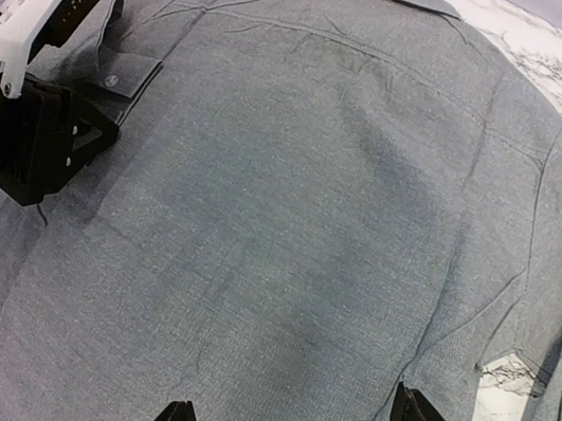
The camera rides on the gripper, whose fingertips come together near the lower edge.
Q1. Relative to the gripper, where exactly is the grey cloth at <338, 206>: left/right, above/below, ahead/behind in centimetres? No need to be exact. Digits only. Use signs: + is left and down and forward.
A1. (-4, +0, +15)

